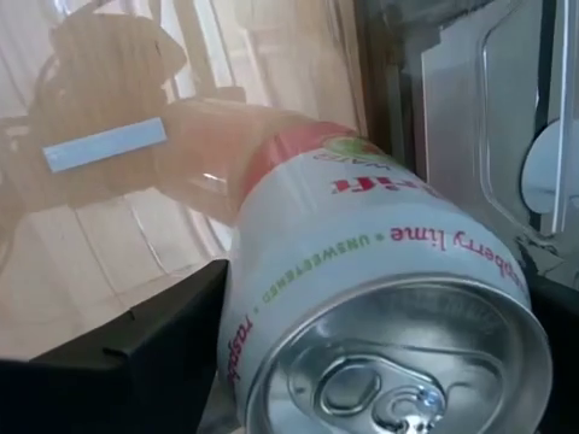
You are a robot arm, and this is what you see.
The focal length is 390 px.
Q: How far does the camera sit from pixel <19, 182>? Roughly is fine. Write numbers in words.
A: Fifteen centimetres
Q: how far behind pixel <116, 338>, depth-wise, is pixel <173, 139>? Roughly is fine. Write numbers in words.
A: Ten centimetres
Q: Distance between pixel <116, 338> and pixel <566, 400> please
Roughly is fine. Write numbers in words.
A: Eight centimetres
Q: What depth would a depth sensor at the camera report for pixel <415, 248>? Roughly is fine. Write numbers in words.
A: Seven centimetres
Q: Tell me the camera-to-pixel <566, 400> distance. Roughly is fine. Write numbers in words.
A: Seven centimetres
